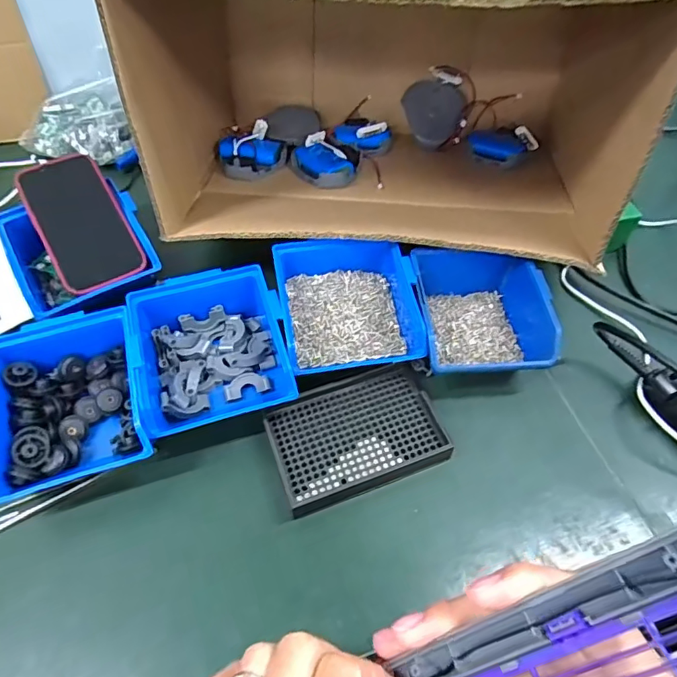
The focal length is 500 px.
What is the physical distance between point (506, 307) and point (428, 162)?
22.4 centimetres

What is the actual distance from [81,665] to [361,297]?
351mm

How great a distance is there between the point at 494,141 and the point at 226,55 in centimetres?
34.6

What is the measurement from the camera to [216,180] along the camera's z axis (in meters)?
0.566

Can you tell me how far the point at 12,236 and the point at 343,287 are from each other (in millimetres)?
326

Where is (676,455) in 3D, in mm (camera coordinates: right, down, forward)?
(282, 98, 415)

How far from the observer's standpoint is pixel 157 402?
15.74 inches

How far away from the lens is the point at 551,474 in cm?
40.0

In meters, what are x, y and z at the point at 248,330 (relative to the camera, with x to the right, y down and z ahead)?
(-0.085, -0.007, 0.471)

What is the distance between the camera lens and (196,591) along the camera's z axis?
35.4 centimetres

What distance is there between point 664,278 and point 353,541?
1.489 feet

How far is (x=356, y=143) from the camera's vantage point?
0.600 metres

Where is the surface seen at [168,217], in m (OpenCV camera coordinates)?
(-0.157, -0.112, 0.460)

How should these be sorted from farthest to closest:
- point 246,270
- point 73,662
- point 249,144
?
point 249,144
point 246,270
point 73,662

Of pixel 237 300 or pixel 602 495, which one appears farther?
pixel 237 300

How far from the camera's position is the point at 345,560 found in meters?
0.363

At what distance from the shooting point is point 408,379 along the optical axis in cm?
43.6

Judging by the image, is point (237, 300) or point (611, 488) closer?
point (611, 488)

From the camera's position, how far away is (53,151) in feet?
2.037

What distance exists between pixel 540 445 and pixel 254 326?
27.4 cm

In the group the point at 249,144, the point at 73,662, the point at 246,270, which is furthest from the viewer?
the point at 249,144

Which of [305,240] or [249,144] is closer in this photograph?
[305,240]

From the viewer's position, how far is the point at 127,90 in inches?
14.99
